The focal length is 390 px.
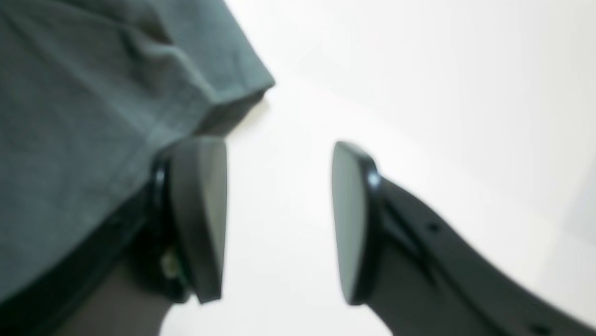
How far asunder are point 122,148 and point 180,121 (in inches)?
1.22

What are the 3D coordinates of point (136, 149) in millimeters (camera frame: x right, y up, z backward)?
(-78, 9, -184)

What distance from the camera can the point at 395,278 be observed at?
0.275 feet

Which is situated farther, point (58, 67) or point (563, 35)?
point (563, 35)

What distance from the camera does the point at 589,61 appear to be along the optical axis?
15.57 inches

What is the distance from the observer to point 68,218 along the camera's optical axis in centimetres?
16.8

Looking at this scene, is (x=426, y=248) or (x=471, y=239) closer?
(x=426, y=248)

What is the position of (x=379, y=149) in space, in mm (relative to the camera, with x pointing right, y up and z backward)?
(53, 12, -260)

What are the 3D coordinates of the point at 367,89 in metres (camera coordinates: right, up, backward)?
(0.045, 0.050, -0.262)

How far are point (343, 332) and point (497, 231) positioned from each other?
15.3 centimetres

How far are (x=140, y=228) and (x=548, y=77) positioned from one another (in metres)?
0.39

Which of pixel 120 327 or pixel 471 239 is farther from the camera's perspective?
pixel 471 239

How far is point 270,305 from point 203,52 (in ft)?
0.46

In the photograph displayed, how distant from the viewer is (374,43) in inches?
10.60

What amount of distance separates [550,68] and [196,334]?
366 millimetres

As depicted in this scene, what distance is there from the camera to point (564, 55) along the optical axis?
37.5 centimetres

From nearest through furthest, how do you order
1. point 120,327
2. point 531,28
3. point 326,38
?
point 120,327 → point 326,38 → point 531,28

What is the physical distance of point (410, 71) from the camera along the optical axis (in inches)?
11.10

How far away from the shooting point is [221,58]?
0.685ft

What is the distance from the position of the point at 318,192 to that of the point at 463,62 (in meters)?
0.17

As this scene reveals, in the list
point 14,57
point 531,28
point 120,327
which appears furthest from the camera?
point 531,28

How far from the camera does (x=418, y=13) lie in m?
0.29

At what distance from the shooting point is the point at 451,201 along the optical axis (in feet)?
0.93
